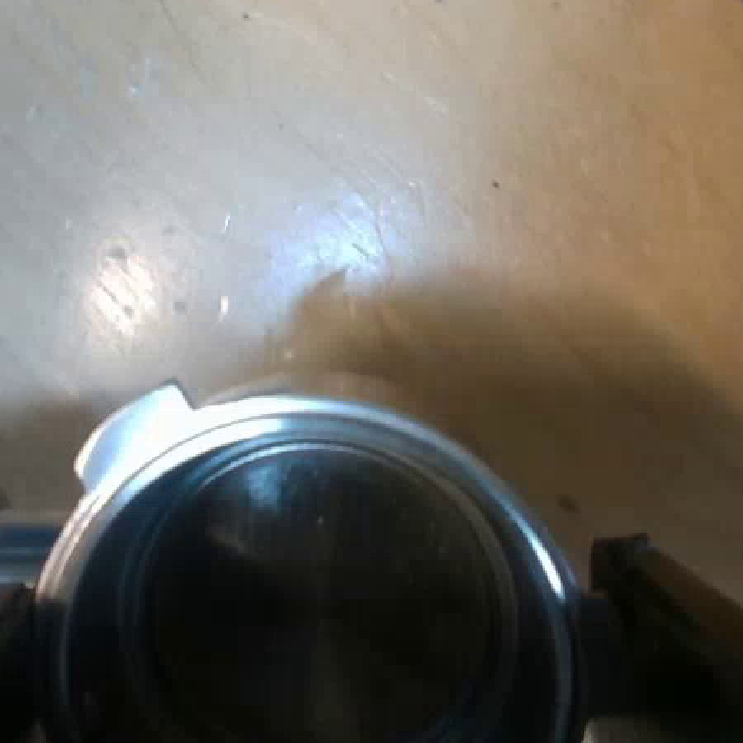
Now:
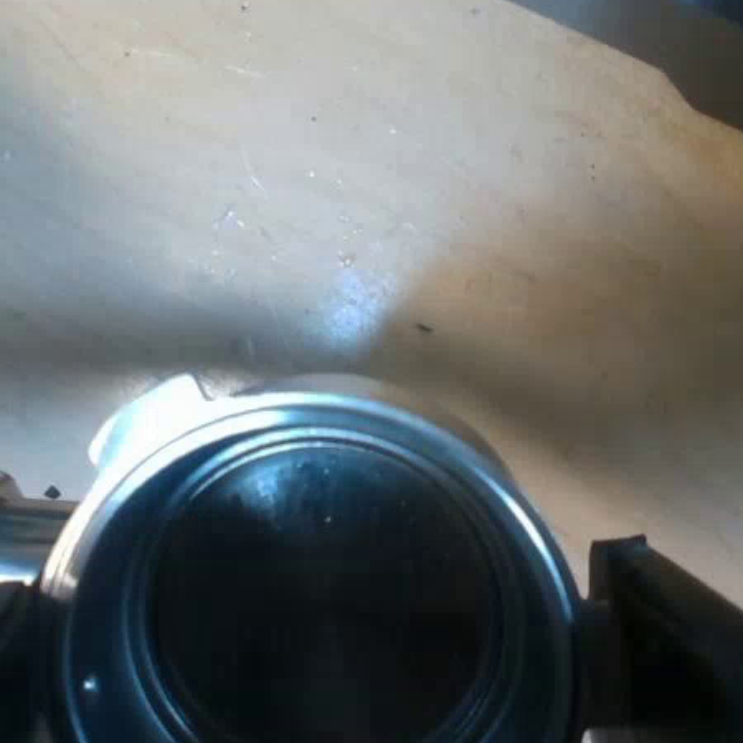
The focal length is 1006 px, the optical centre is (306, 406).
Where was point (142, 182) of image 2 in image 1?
[215, 210]
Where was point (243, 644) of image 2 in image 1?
moved
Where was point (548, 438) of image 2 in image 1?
hidden
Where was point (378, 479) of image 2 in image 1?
moved
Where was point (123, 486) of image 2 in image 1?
moved
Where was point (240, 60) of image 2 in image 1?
[403, 73]
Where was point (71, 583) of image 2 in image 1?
moved
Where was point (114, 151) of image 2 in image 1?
[184, 154]
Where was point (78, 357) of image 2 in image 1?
[65, 426]
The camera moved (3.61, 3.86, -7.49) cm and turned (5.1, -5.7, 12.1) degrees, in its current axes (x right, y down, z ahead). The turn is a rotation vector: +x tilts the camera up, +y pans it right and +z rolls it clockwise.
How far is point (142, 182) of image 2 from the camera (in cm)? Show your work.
Same point in image 1: (215, 210)
Lens distortion: small
Without the rotation = (215, 210) rotated by (-5.1, 5.7, -12.1) degrees = (286, 314)
Parallax in x = 286 - 142 = 144 px
Pixels from centre = 286 - 306 = -20 px
Depth = (focal length * move right - pixels from centre * move ahead) / parallax = (1006 * 3.61 - (-20) * (-7.49)) / 144 = (3631.66 - 149.8) / 144 = 3481.86 / 144 = 24.2 cm
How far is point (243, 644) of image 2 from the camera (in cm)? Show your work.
Same point in image 1: it moved, so can't triangulate
Depth ~ 12.7 cm
